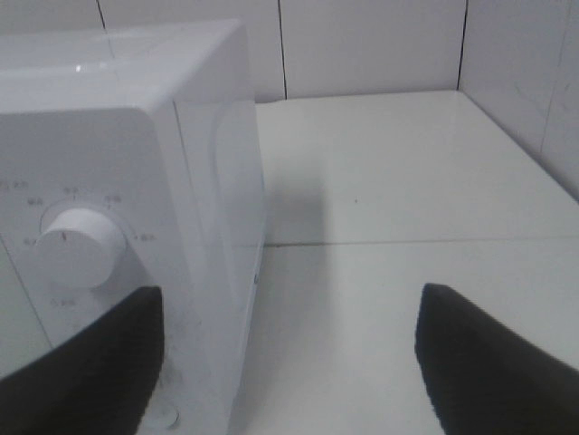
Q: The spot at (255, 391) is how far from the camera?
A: 36.0 centimetres
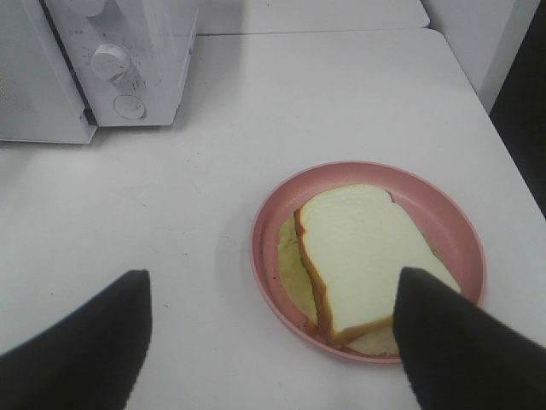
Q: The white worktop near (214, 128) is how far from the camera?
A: 54.9 centimetres
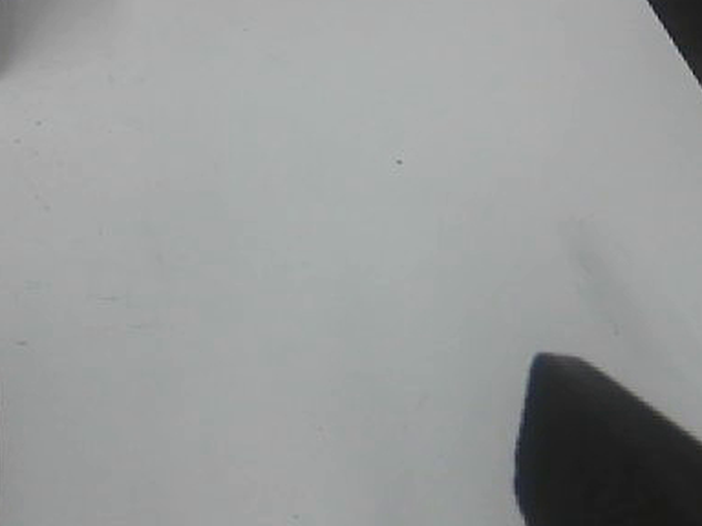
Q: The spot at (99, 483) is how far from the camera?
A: 37.4 centimetres
